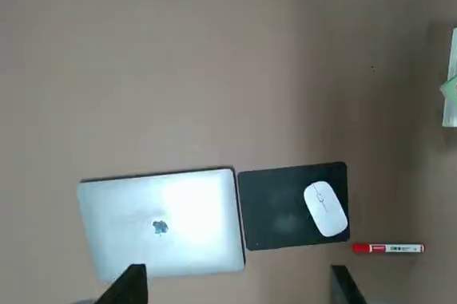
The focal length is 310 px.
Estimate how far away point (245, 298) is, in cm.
64.8
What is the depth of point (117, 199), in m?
0.597
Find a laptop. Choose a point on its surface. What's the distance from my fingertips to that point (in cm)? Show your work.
Where the fingertips would meet: pixel (240, 269), depth ≈ 15.6 cm
Laptop: pixel (172, 223), depth ≈ 60.6 cm
Ahead = object depth - fingertip depth = 60.6 - 15.6 = 45.0 cm
Right of the fingertips ≈ -15.6 cm
Down from the fingertips ≈ 5.7 cm
Straight-line distance = sqrt(ahead^2 + right^2 + down^2) = sqrt(45.0^2 + (-15.6)^2 + 5.7^2) = 48.0 cm
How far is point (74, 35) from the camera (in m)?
0.547
